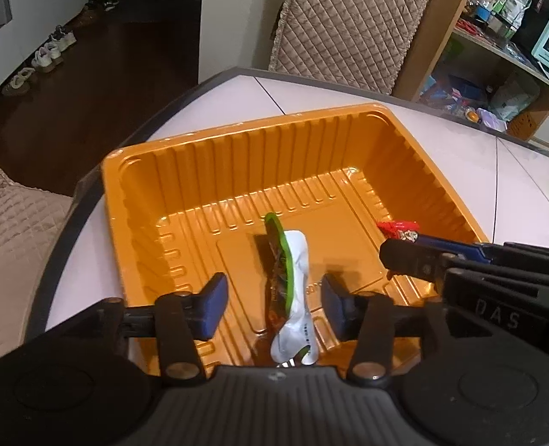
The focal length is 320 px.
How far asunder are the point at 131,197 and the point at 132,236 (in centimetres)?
4.2

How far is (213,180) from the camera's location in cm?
26.6

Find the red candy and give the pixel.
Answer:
(400,229)

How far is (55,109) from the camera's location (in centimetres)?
129.1

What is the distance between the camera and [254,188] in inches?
11.59

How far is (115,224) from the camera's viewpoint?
0.186 m

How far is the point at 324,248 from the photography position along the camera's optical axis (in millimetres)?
281

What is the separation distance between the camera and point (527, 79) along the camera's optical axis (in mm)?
875

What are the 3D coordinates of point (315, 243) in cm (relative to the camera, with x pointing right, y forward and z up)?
(3.6, 28.1, -1.9)

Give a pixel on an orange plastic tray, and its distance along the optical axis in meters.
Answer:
(144,171), 0.229 meters

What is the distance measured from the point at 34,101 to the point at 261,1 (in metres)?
1.351

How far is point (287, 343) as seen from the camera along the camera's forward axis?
205mm

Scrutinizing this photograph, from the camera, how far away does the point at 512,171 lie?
1.368 ft

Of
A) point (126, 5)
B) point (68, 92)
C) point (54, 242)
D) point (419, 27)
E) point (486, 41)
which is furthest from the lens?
point (126, 5)

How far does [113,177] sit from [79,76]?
1.812 metres

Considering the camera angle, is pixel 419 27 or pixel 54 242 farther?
pixel 419 27

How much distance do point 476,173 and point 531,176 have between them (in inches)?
6.77

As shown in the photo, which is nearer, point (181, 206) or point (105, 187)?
point (105, 187)

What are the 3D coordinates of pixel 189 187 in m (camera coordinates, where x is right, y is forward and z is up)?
(-0.072, 0.261, 0.029)
